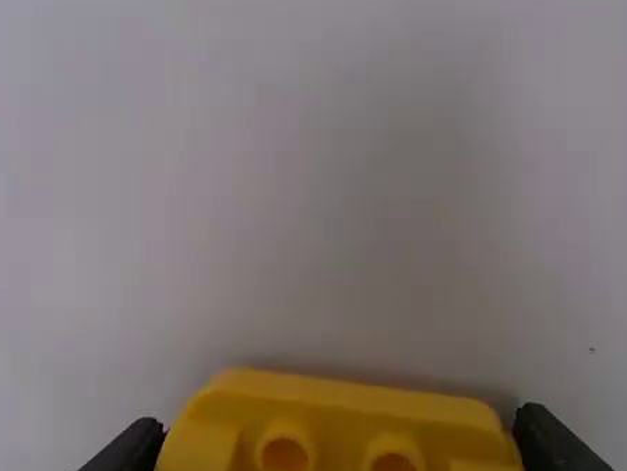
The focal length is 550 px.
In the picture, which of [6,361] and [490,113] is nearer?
[490,113]

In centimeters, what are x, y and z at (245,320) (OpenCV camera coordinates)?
(-1.3, 1.6, 10.2)

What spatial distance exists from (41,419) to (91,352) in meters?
0.021

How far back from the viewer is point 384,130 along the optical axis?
9.1 cm

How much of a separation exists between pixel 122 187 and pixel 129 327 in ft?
0.089

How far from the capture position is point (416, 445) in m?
0.078

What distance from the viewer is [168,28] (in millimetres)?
93

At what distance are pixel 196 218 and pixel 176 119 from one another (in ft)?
0.058

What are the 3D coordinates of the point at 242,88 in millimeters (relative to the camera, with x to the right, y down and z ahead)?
(-12, -25, 93)

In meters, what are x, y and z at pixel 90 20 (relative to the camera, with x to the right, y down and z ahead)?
(-0.038, -0.037, 0.095)

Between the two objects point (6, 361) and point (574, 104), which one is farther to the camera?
point (6, 361)

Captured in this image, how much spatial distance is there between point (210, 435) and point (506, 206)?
59 mm

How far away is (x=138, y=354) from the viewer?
0.353 feet

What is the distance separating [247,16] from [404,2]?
0.084 ft

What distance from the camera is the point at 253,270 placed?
0.328 ft

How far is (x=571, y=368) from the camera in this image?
0.094m

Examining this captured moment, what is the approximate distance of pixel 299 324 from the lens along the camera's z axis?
0.331 feet

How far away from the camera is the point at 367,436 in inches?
3.14

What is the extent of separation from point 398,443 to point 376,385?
0.078 feet

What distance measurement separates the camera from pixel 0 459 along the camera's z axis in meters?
0.119

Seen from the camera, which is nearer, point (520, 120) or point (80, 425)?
point (520, 120)
